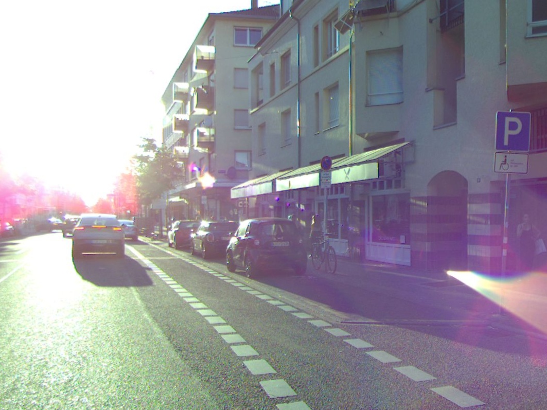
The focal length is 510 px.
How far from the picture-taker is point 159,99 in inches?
2755

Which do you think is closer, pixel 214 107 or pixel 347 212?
pixel 347 212

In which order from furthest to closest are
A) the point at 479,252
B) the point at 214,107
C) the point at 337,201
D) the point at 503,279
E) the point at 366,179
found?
the point at 214,107 → the point at 337,201 → the point at 366,179 → the point at 479,252 → the point at 503,279

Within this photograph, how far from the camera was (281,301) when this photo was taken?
9.33 meters

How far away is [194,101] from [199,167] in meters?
6.85

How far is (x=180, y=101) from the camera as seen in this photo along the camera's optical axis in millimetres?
54260

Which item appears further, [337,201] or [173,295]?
[337,201]

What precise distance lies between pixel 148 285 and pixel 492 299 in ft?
23.4

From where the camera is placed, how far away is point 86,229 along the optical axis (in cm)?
1895

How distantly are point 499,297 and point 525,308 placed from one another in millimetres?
791

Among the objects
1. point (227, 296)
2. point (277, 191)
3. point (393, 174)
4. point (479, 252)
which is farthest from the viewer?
point (277, 191)

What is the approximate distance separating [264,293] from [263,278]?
91.3 inches

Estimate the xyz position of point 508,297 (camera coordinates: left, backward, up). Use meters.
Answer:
(-4.37, -8.98, -1.65)

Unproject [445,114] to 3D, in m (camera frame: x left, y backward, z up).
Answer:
(-5.05, -14.44, 2.56)

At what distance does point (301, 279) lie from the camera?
1219cm

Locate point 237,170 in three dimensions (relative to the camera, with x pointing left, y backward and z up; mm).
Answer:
(2671, -39675, 2565)

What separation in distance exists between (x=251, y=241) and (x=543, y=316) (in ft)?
25.8

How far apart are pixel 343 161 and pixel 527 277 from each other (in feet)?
22.0

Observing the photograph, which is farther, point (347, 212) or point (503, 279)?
point (347, 212)

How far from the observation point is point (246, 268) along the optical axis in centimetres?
1354

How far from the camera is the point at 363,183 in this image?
57.0ft

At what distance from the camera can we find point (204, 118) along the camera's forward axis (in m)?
39.9

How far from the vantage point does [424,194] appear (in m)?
13.9
